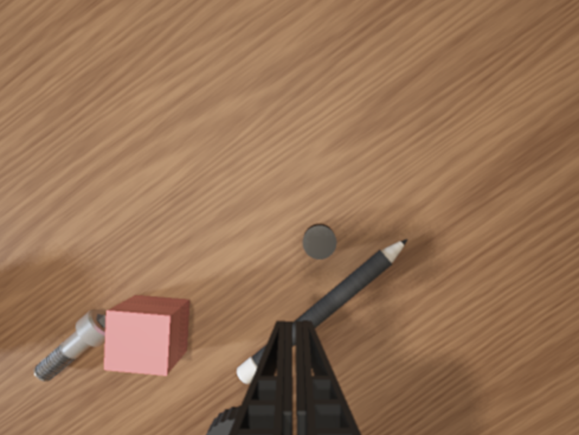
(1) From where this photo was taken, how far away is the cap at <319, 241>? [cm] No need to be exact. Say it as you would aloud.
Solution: Twenty-two centimetres
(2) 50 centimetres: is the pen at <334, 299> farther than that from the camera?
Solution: No
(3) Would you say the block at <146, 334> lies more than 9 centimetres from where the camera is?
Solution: Yes
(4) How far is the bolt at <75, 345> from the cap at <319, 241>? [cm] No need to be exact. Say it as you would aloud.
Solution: Fourteen centimetres
